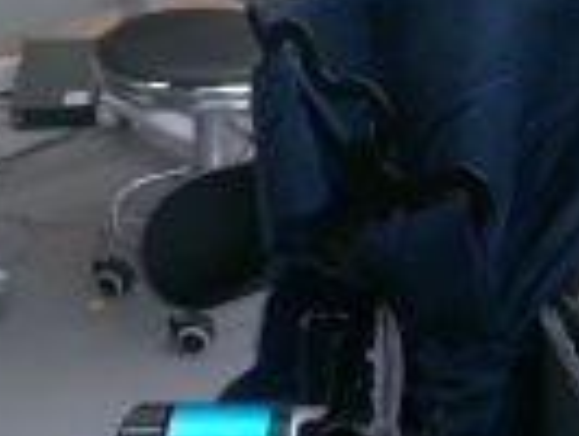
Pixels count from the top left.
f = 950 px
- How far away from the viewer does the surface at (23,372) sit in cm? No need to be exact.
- It's 144cm away.
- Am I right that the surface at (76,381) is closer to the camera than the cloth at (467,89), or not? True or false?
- false
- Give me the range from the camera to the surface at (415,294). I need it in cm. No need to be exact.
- Roughly 9cm.
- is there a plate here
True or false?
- false
